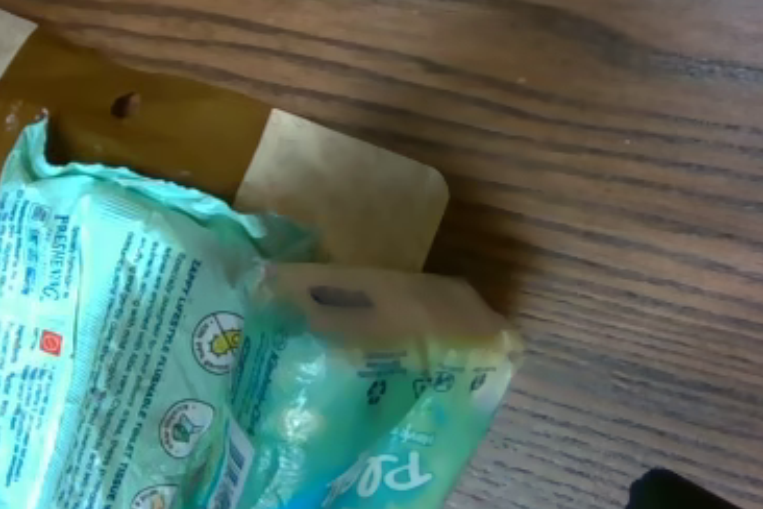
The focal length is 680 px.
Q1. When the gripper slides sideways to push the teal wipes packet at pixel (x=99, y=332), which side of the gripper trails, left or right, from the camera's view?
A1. Right

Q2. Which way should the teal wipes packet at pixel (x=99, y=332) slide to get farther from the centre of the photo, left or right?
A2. Left

